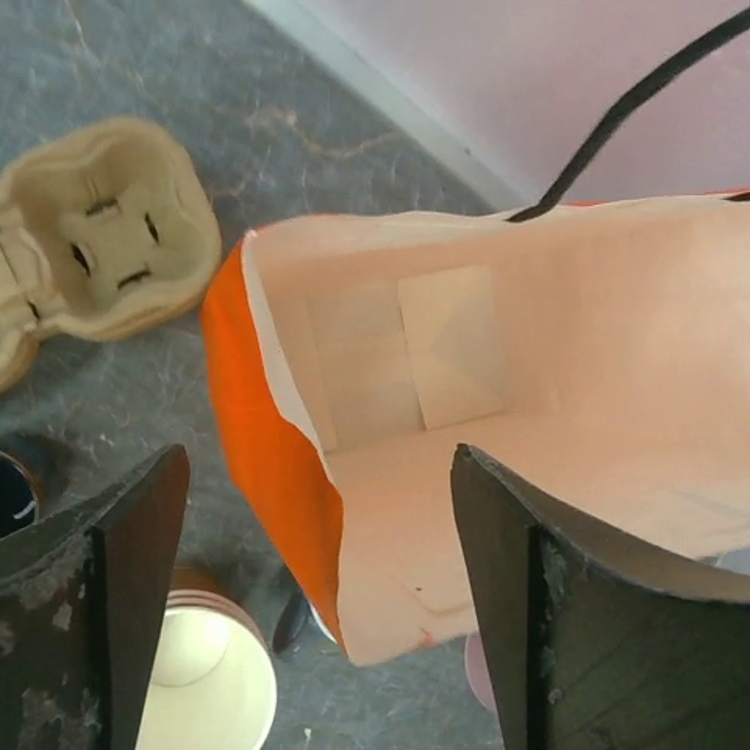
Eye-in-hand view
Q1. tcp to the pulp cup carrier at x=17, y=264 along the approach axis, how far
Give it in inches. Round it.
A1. About 6 in

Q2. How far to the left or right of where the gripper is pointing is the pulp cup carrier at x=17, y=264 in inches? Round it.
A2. Left by 6 in

